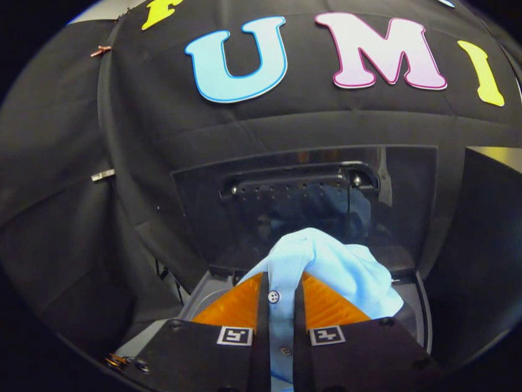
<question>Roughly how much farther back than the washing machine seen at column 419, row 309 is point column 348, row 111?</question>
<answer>Approximately 27.7 centimetres</answer>
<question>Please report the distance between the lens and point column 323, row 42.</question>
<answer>Approximately 37.4 centimetres</answer>
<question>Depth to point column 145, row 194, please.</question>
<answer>Approximately 78.6 centimetres</answer>
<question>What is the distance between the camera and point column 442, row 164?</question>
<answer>Approximately 41.6 centimetres</answer>
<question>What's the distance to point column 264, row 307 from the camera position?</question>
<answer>Approximately 9.4 centimetres</answer>
